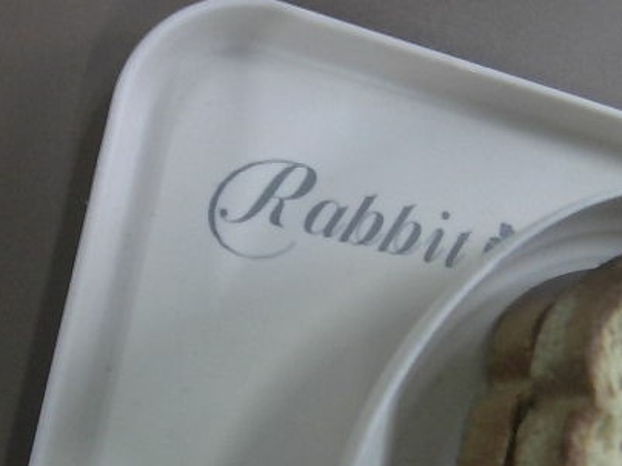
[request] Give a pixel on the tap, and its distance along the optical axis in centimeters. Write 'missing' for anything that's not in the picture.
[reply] missing
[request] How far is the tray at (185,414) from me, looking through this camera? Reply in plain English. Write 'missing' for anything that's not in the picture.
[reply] Roughly 17.3 cm.
